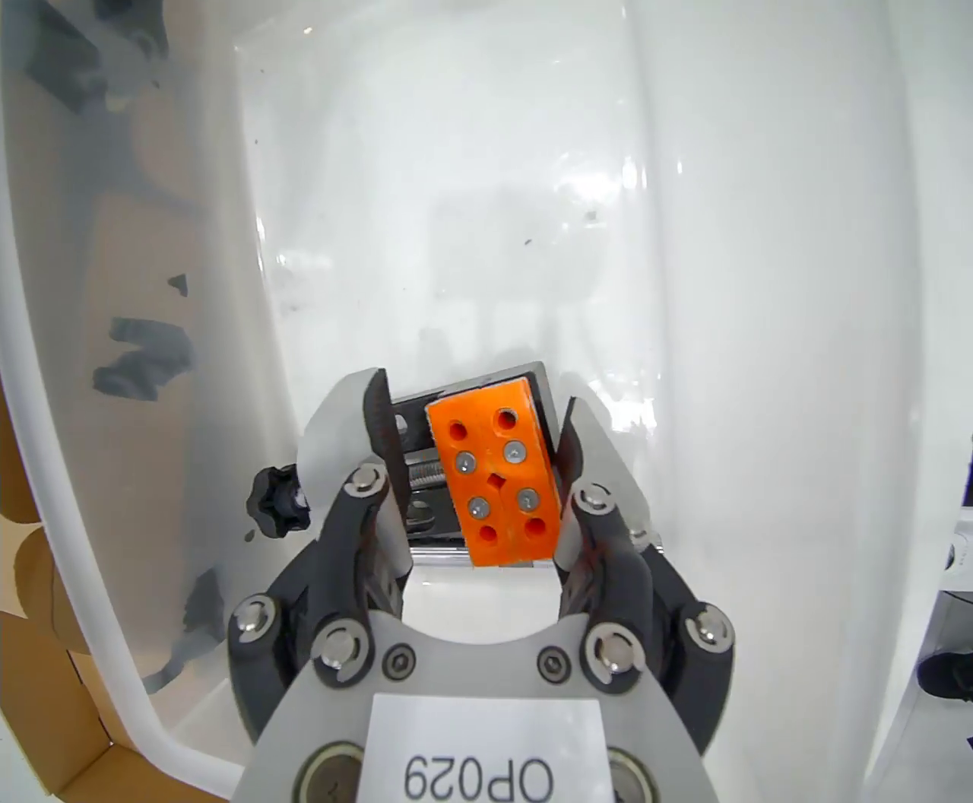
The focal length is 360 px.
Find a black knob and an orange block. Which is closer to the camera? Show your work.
Black knob: pixel (275, 507), depth ≈ 14.1 cm
Orange block: pixel (492, 471), depth ≈ 11.1 cm
Comparison: 11.1 < 14.1
Answer: orange block
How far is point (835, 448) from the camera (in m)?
0.126
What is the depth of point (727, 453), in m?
0.136
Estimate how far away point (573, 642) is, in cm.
6.1
